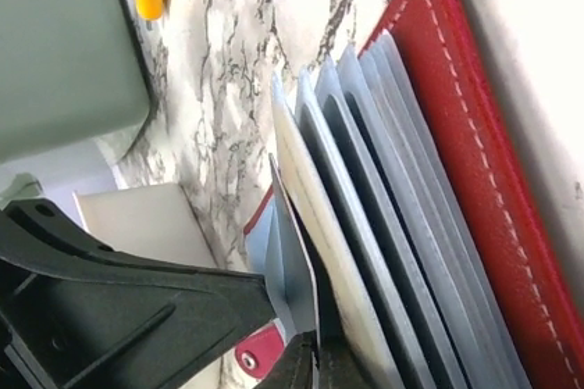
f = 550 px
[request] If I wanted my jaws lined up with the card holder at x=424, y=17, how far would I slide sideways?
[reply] To be in line with the card holder at x=424, y=17, the fingertips should slide 0.019 m right.
